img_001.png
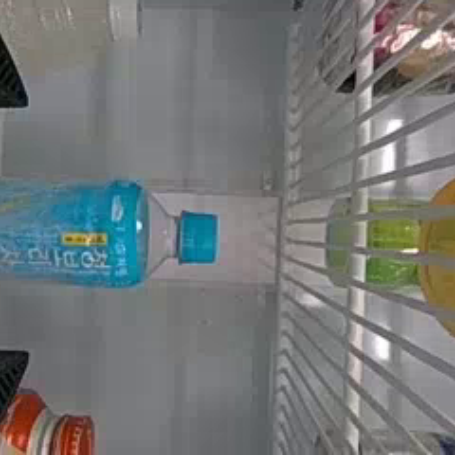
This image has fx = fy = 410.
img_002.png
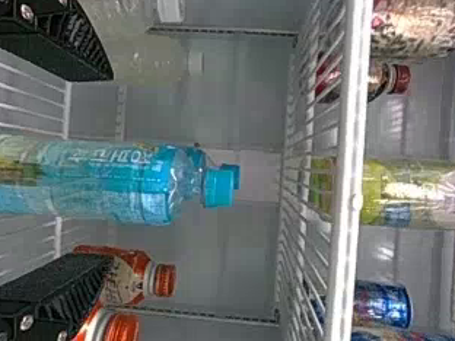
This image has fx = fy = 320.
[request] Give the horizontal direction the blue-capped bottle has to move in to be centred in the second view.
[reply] right
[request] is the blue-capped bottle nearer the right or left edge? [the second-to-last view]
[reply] left
